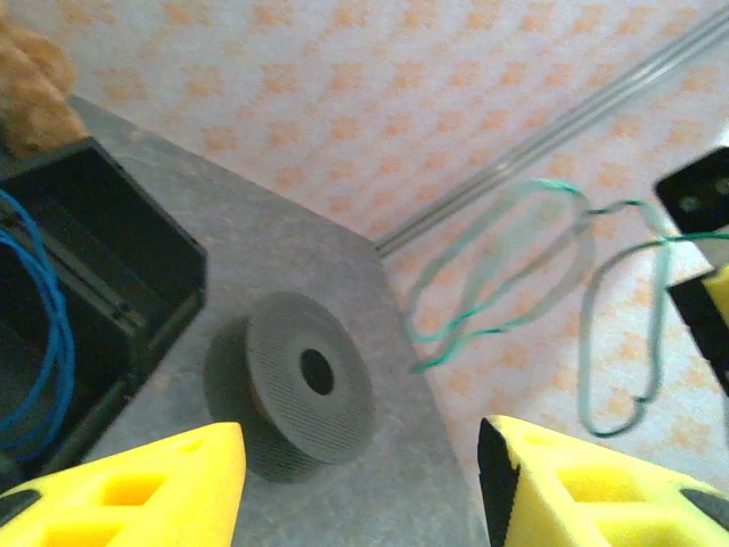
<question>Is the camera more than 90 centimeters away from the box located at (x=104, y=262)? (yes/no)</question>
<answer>No.</answer>
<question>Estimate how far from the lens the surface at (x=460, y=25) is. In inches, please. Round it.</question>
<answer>24 inches.</answer>
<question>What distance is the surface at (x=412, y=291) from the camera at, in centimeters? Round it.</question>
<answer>99 centimeters.</answer>
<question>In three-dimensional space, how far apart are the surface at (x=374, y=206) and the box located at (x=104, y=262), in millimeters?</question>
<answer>574 millimeters.</answer>
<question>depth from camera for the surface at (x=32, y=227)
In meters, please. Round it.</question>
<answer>0.29 meters.</answer>
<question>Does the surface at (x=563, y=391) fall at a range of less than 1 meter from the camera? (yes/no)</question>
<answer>Yes.</answer>
